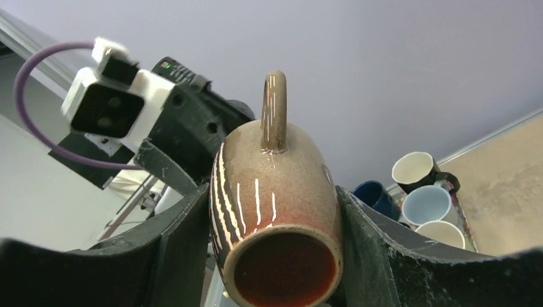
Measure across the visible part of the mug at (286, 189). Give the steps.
Physical size ~ 5.3 cm
Edges: (210, 194), (334, 186)
Size in the image = sqrt((334 - 210)**2 + (194 - 186)**2) = 124 px
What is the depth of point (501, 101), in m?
0.61
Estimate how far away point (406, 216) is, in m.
0.51
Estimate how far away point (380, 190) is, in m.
0.62
